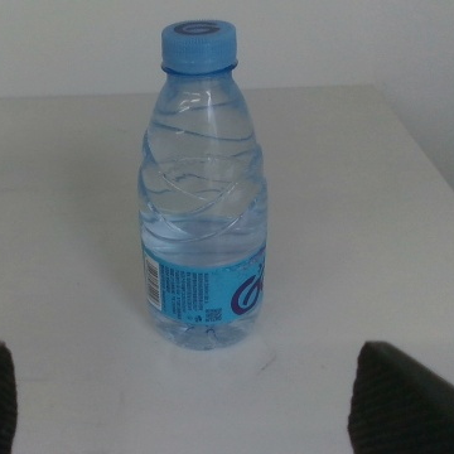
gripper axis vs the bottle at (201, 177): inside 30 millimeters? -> yes
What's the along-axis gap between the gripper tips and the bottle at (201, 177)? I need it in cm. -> 14.2 centimeters.
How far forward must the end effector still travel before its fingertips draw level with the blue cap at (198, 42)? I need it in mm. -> That'd be 136 millimeters.
